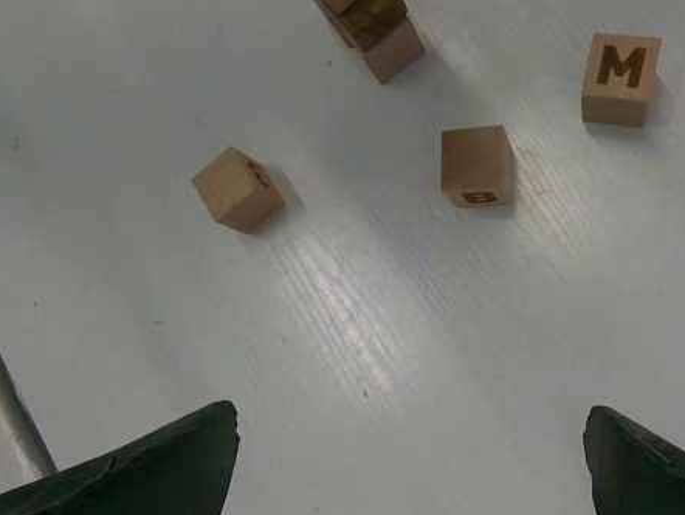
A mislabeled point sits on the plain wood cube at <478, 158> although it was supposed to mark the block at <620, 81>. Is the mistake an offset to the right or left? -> Left
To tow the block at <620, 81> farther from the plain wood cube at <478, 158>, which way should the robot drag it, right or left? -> Right
